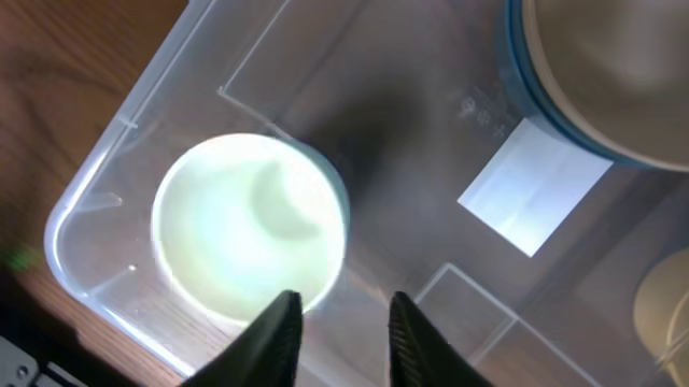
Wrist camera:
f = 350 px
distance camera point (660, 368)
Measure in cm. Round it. 27
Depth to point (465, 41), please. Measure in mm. 244
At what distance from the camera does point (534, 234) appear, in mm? 260
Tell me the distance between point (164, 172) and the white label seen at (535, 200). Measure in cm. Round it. 28
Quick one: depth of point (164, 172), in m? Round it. 0.27
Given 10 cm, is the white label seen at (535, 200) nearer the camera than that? no
